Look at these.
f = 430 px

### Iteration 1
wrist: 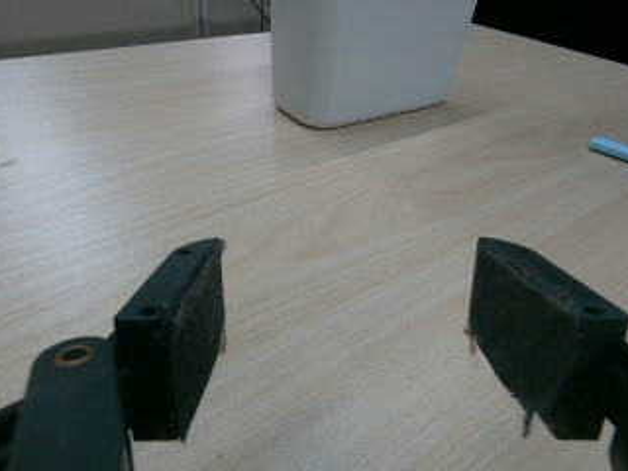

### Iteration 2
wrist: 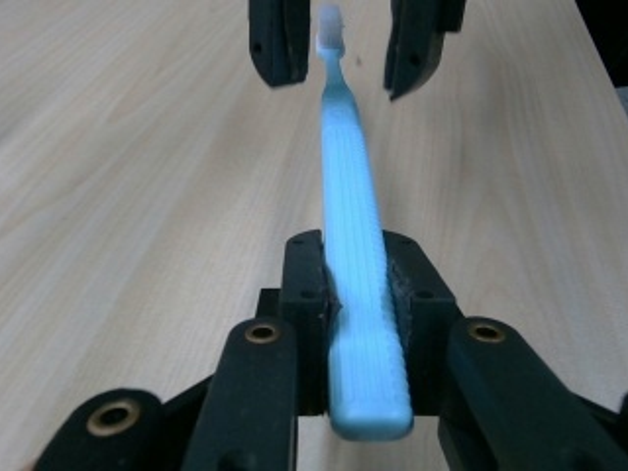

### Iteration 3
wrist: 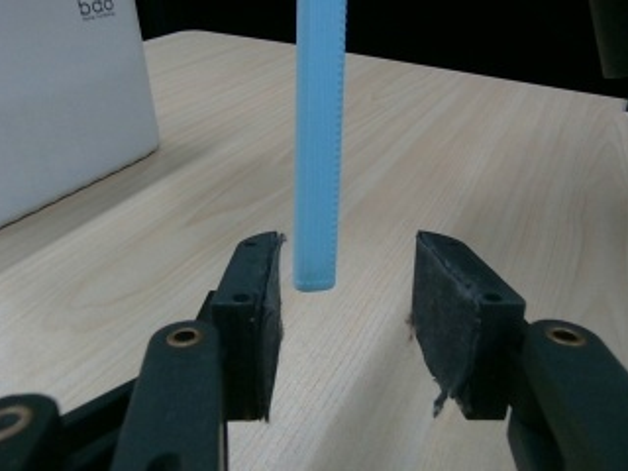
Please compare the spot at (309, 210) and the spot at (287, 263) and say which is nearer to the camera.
the spot at (309, 210)
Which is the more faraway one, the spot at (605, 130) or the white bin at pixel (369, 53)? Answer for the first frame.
the spot at (605, 130)
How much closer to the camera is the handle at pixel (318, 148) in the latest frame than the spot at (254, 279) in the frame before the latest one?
4.5 cm
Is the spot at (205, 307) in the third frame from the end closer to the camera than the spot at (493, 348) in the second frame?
no
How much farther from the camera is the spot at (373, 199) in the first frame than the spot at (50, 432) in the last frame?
17.7 cm
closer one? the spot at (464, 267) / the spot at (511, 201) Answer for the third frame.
the spot at (464, 267)
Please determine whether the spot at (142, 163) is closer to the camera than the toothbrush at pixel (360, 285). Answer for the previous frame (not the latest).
no
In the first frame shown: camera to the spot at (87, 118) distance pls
28.3 cm
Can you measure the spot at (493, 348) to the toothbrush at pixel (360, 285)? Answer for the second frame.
2.8 cm
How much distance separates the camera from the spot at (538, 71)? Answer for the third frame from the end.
44.0 cm
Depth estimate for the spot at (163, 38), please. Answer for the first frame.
152.1 cm
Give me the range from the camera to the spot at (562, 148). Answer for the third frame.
31.1 cm
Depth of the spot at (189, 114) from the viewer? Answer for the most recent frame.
35.1 cm
